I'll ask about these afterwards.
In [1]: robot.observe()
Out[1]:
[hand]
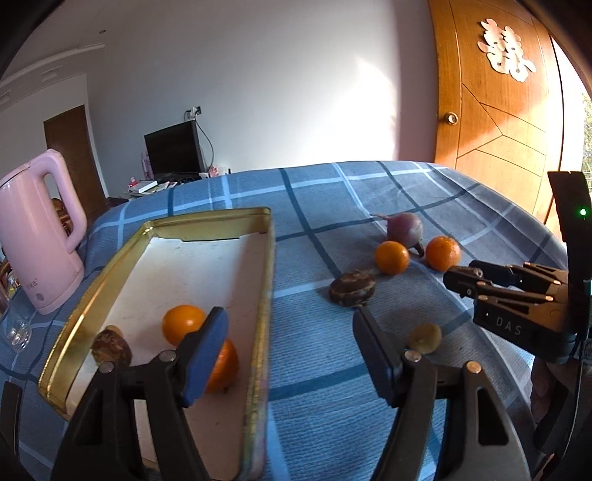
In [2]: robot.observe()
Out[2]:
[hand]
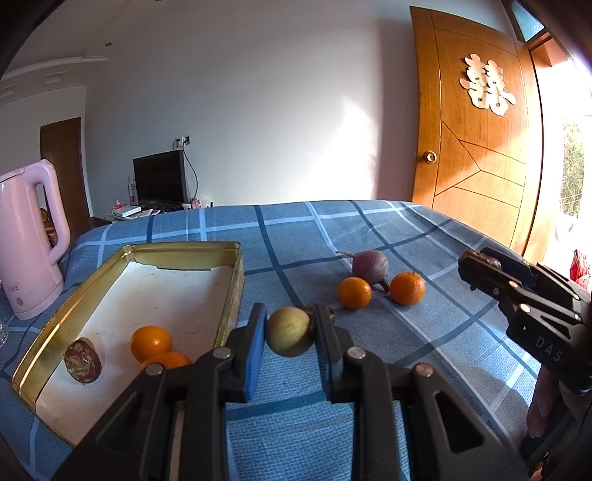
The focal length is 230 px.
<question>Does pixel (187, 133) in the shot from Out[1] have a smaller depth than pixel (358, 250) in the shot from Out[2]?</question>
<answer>No.</answer>
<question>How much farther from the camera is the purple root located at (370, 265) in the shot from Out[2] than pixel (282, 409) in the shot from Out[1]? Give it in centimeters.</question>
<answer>14.4 centimetres.</answer>
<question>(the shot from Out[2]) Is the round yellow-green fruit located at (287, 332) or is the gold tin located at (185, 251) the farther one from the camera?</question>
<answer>The gold tin.</answer>
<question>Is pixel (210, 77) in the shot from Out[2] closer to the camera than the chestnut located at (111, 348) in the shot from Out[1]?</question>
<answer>No.</answer>
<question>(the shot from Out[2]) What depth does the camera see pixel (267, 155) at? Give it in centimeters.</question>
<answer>Around 136.6 centimetres.</answer>
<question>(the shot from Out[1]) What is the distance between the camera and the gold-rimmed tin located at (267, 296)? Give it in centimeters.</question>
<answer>Around 16.8 centimetres.</answer>
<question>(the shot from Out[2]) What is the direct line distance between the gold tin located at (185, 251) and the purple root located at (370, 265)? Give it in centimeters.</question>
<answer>Around 25.5 centimetres.</answer>
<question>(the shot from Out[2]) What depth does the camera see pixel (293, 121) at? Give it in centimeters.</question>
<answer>Around 120.9 centimetres.</answer>
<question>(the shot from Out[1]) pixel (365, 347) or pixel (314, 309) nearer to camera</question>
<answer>Pixel (365, 347).</answer>
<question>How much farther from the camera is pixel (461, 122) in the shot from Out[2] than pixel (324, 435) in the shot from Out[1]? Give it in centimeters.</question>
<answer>60.2 centimetres.</answer>
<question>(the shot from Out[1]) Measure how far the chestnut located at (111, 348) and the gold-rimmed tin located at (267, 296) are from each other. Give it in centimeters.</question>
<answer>Around 14.4 centimetres.</answer>
